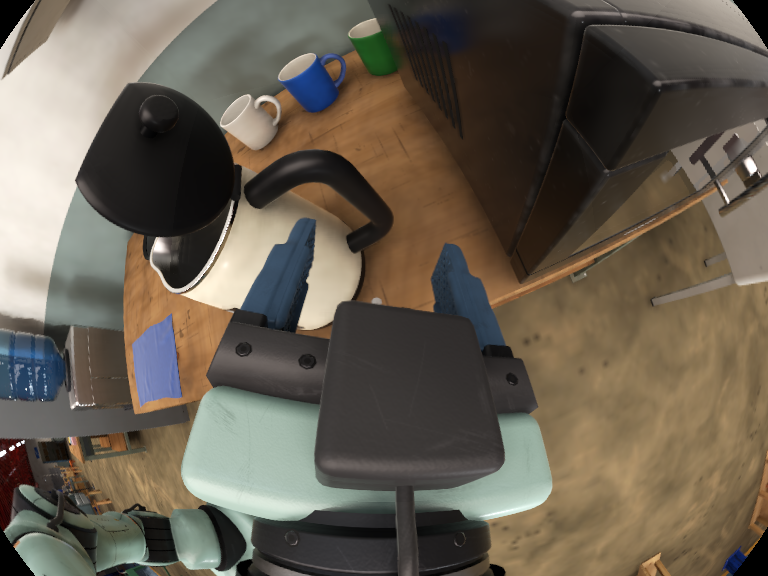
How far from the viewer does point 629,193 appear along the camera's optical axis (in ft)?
0.292

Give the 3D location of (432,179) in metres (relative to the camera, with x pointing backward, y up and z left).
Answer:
(-0.329, 0.140, -0.063)

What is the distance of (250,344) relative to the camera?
0.217ft

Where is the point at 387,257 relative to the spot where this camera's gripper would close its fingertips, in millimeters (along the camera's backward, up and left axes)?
(-174, 15, -8)

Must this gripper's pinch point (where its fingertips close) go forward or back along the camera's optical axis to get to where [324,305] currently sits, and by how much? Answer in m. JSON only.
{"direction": "forward", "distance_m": 0.127}

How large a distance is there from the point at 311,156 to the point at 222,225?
180 millimetres

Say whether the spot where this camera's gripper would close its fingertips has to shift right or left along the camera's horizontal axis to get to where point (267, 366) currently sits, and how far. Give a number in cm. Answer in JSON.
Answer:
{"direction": "left", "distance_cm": 2.6}

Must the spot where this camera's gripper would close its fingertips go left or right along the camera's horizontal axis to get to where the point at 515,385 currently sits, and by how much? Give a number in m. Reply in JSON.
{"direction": "right", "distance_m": 0.044}

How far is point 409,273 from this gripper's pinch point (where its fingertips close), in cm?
16.5

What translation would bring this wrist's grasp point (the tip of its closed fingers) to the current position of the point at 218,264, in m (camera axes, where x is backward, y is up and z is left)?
(-0.007, -0.006, 0.110)

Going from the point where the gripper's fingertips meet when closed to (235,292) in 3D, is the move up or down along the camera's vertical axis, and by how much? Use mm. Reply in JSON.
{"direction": "down", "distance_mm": 25}

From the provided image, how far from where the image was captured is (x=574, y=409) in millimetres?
849

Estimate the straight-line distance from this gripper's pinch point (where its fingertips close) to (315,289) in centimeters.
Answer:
12.1

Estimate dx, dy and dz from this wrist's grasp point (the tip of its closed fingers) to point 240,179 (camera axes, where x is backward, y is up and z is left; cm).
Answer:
(-0.3, 5.3, 9.5)

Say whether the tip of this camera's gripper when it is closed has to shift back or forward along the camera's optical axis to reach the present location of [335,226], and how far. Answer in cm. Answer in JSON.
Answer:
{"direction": "forward", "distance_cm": 12.9}

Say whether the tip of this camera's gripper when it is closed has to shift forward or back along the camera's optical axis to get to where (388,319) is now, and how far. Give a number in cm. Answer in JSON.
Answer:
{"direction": "back", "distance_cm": 10.2}

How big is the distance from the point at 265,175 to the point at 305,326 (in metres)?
0.189

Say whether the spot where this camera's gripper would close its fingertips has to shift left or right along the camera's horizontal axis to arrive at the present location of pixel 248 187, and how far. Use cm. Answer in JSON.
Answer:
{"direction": "left", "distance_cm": 9.2}

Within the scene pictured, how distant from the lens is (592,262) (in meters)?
0.729

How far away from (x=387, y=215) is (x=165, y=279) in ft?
0.695
